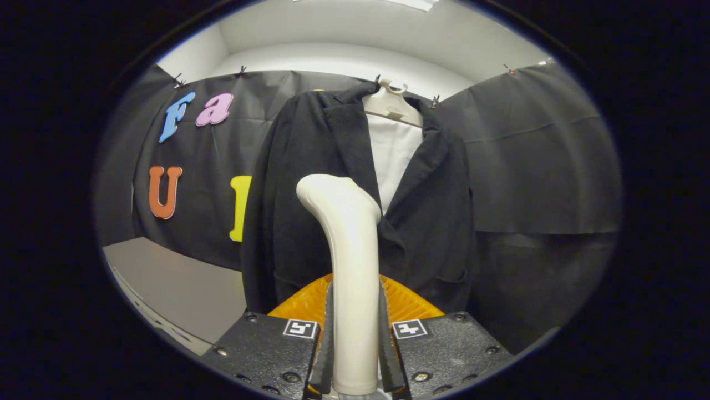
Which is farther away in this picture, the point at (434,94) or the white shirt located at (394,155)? the point at (434,94)
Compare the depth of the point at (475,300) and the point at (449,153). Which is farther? the point at (475,300)
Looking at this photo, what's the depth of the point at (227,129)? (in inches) about 22.5 inches
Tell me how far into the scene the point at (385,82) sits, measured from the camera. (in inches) about 11.9 inches
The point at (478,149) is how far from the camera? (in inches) about 21.8 inches
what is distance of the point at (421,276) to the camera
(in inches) about 10.1 inches
